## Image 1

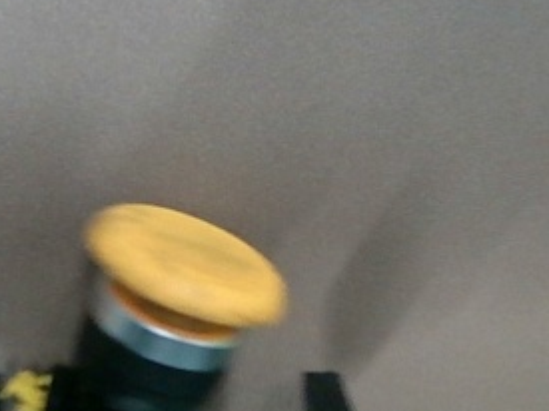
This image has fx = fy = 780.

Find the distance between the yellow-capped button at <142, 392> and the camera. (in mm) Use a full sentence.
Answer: Looking through the camera, the yellow-capped button at <142, 392> is about 143 mm away.
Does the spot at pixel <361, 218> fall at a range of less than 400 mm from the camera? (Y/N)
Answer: Y
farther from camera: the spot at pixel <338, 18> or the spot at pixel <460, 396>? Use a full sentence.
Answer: Of the spot at pixel <338, 18> and the spot at pixel <460, 396>, the one farther from the camera is the spot at pixel <460, 396>.
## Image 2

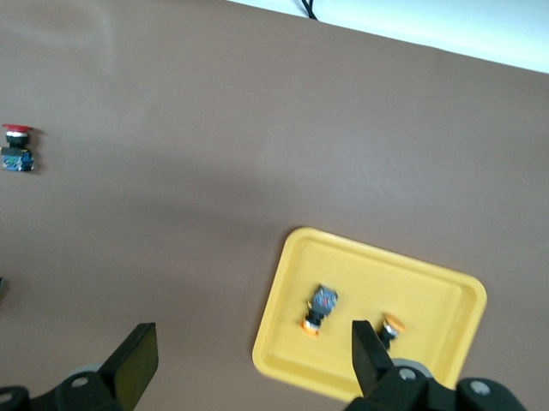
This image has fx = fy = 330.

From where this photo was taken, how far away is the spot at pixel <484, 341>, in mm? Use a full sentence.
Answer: The distance from the camera to the spot at pixel <484, 341> comes out to 555 mm.
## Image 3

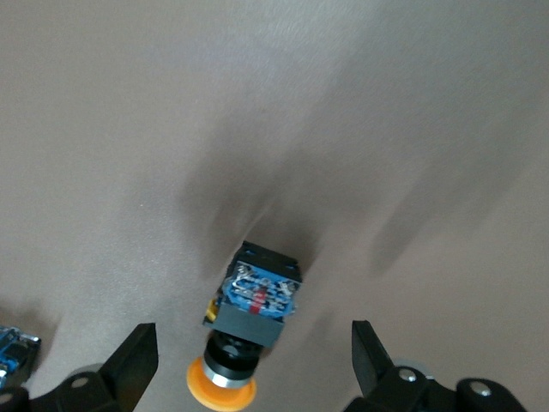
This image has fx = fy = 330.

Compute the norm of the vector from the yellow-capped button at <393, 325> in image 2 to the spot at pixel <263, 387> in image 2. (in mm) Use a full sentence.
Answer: The segment joining the yellow-capped button at <393, 325> in image 2 and the spot at pixel <263, 387> in image 2 has a length of 256 mm.
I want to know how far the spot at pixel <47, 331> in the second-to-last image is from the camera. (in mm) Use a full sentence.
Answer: The depth of the spot at pixel <47, 331> in the second-to-last image is 613 mm.
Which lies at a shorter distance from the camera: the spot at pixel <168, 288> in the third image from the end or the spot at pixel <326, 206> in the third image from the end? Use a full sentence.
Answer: From the camera's viewpoint, the closer of the spot at pixel <168, 288> in the third image from the end and the spot at pixel <326, 206> in the third image from the end is the spot at pixel <168, 288> in the third image from the end.
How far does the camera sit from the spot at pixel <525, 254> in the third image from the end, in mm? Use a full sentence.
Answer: The spot at pixel <525, 254> in the third image from the end has a depth from the camera of 180 mm.
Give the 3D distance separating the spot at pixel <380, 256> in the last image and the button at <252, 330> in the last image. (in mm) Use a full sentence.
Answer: Between the spot at pixel <380, 256> in the last image and the button at <252, 330> in the last image, the distance is 81 mm.
